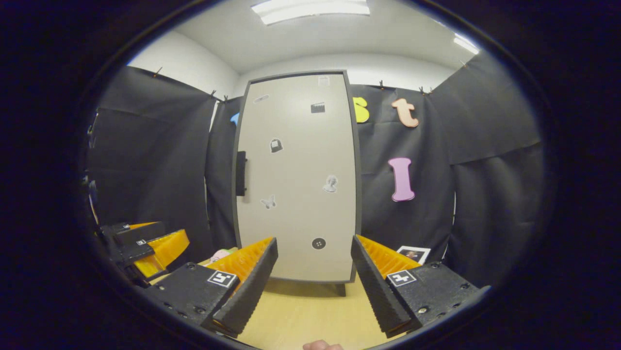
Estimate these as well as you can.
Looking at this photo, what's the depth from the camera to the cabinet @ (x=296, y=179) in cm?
43.0 centimeters.
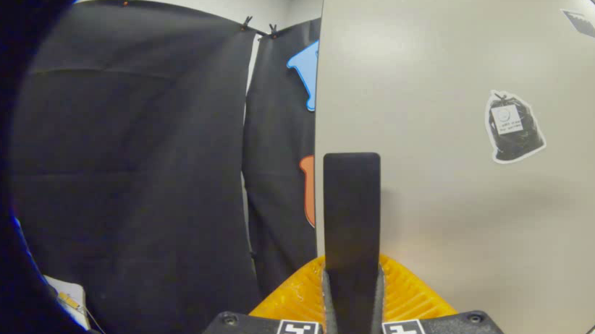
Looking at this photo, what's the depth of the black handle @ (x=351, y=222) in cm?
11.2 centimeters.
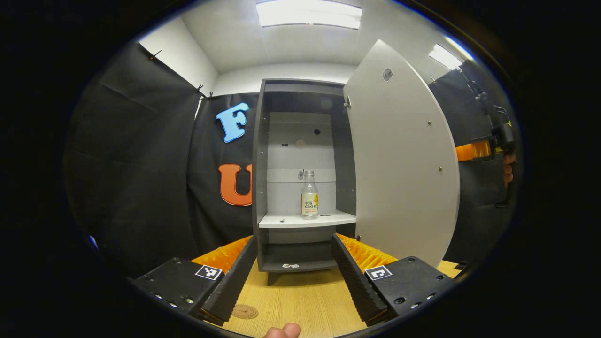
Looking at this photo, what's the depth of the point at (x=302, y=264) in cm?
46.0 centimeters.
